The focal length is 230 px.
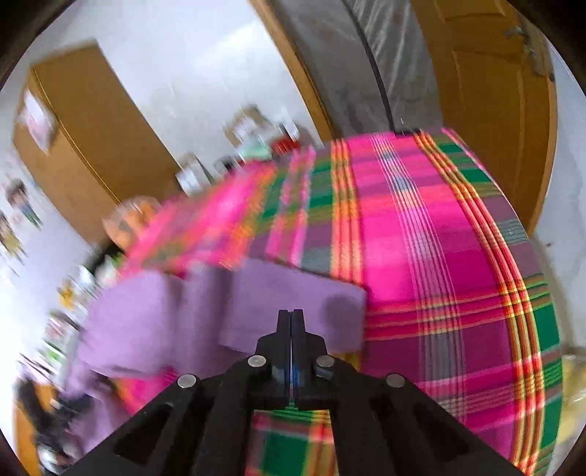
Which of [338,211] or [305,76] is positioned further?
[305,76]

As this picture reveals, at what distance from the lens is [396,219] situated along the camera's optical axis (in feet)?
0.68

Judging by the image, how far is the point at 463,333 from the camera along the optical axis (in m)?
0.12

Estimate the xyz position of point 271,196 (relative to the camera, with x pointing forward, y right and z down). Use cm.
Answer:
(33.9, -3.0, -9.3)

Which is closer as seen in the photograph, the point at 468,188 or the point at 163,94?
the point at 468,188

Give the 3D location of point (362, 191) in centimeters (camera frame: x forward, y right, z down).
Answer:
(25.7, 8.7, -8.0)

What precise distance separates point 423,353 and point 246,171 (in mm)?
473

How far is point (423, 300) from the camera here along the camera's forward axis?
0.15 metres

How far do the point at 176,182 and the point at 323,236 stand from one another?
1.44 meters

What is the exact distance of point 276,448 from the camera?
0.12 m

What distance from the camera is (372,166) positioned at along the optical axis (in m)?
0.28

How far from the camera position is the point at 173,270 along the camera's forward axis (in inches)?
13.21

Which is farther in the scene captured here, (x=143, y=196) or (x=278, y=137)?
(x=143, y=196)

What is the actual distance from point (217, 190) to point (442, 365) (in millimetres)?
502

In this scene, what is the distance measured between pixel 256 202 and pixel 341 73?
4.117 ft

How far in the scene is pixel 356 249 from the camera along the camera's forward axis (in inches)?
8.11

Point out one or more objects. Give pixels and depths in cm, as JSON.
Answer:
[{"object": "leg cuff", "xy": [293, 293], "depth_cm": 19.2}]

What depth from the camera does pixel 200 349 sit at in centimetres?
18.2
